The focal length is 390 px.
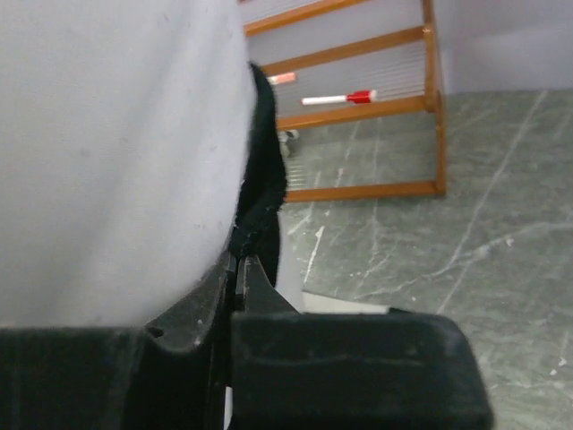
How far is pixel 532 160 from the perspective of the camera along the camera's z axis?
56.0 cm

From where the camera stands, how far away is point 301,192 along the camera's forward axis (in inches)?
26.61

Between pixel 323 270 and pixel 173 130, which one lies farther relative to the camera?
pixel 323 270

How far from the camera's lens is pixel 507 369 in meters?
0.46

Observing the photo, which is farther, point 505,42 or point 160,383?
point 505,42

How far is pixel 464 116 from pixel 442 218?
18.1 centimetres

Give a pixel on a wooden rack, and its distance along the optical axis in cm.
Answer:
[371,107], 51.2 cm

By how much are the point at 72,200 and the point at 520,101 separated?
26.64 inches

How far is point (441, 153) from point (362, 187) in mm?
125

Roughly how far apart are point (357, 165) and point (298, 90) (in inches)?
6.49

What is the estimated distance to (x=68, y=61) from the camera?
89 mm

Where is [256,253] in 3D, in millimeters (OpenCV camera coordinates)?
(-11, 14, 137)

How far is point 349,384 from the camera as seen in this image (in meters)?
0.03

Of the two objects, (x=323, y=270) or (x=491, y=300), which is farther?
(x=323, y=270)

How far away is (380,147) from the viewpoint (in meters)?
0.67

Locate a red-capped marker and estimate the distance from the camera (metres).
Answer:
(336, 97), 0.539 metres

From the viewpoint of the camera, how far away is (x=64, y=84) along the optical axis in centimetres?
8.9

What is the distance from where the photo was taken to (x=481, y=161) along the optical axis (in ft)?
1.93

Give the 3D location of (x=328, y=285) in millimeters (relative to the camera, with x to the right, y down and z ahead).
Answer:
(61, 105, 590)
